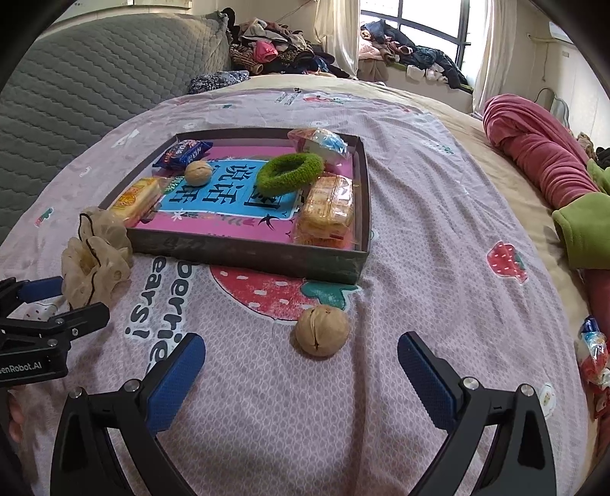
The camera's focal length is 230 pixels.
Measured point to point, the walnut at (322, 330) and the shallow dark tray at (244, 254) are 3.3 in apart.
The estimated width of the walnut is 1.2 in.
Between the walnut and the shallow dark tray, the greater distance from the camera belongs to the shallow dark tray.
